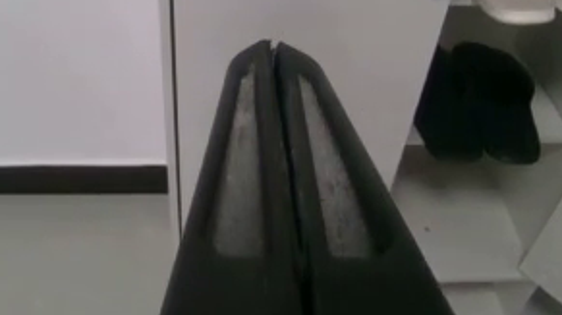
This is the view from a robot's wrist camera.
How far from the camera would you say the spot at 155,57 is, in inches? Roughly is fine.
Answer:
35 inches
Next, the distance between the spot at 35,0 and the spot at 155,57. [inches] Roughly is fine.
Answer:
7 inches
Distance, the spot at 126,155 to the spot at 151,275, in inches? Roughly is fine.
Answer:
8 inches
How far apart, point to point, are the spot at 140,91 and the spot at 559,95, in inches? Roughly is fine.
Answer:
23 inches
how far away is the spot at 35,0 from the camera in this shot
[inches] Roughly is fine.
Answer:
31 inches
